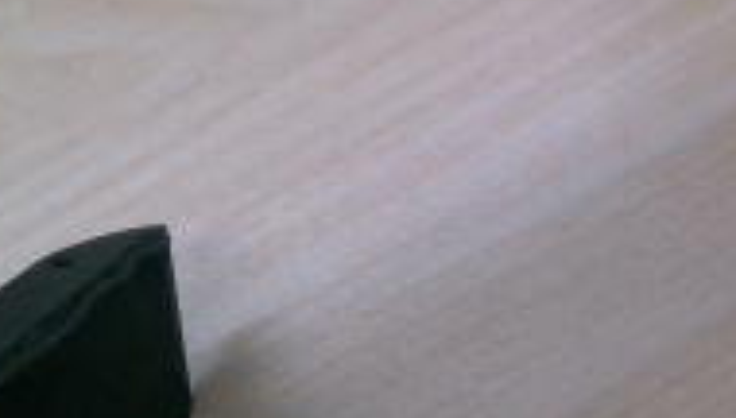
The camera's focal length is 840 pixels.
Give me the range from the camera to the point at (x=234, y=342).

The distance between the lens and the point at (x=234, y=342) is 10.6 cm.

what's the real distance the point at (x=207, y=234) to the point at (x=582, y=114)

Going straight from the point at (x=207, y=234) to the point at (x=582, y=114) covers 5.2 cm.

Please tell me the depth of the point at (x=451, y=52) as seen from the camera.

From where the picture was taken, the point at (x=451, y=52) is about 11.9 cm away.

